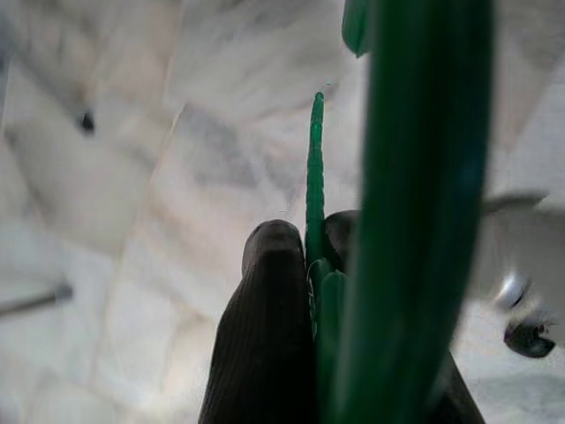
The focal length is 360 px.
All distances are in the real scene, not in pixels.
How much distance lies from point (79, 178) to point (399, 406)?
85.7cm

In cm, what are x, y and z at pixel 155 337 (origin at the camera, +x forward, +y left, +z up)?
(74.2, 27.3, -25.9)

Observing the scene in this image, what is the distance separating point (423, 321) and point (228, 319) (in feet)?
0.142

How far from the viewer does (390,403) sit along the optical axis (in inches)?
2.75

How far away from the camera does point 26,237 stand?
0.803 metres

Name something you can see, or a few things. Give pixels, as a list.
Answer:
- green hanger (415, 203)
- marble floor (133, 177)

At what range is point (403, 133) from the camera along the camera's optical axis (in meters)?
0.119

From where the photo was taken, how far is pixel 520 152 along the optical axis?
0.609 meters

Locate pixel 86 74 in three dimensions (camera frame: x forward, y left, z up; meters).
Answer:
(0.764, 0.432, 0.297)

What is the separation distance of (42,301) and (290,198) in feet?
1.960

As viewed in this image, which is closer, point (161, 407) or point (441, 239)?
point (441, 239)

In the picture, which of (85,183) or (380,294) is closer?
(380,294)

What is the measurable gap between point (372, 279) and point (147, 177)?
699 millimetres

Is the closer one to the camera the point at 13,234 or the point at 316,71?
the point at 316,71

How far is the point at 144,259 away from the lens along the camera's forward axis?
729mm

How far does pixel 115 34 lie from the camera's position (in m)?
0.742

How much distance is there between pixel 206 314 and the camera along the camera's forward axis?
71.2 cm

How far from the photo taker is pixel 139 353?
755mm
